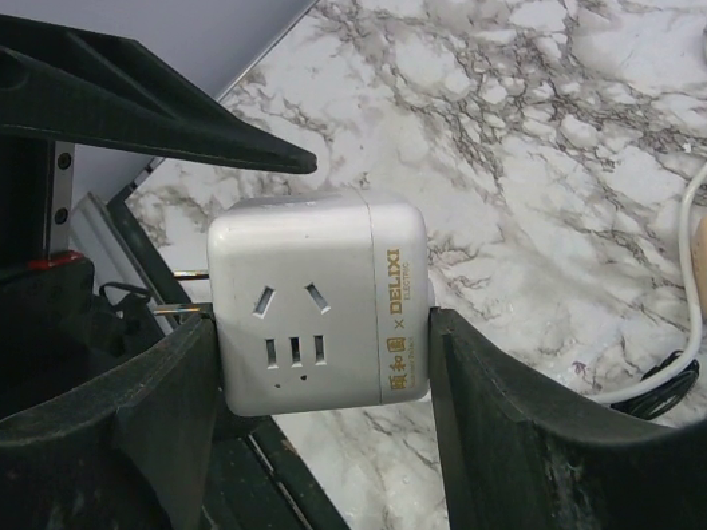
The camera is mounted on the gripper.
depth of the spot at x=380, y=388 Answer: ~14.1 centimeters
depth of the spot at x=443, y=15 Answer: ~56.2 centimeters
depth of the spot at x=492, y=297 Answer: ~42.8 centimeters
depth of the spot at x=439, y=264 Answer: ~45.7 centimeters
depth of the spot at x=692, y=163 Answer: ~40.3 centimeters
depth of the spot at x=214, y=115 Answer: ~15.7 centimeters
